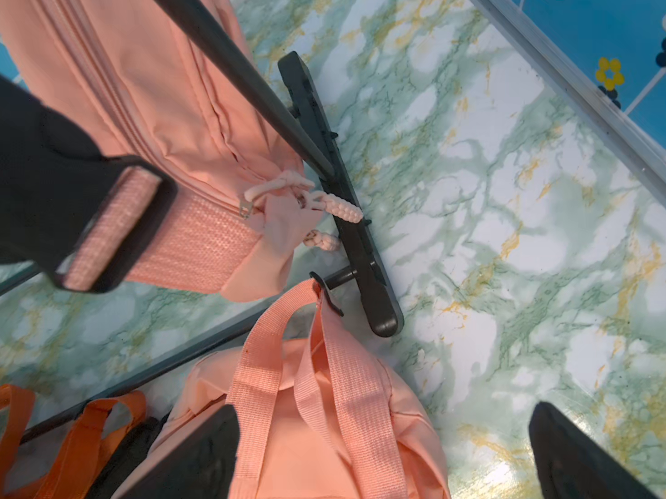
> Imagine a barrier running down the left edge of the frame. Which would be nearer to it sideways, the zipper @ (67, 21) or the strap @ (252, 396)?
The zipper.
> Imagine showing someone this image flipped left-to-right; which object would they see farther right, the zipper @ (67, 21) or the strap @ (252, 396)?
The zipper.
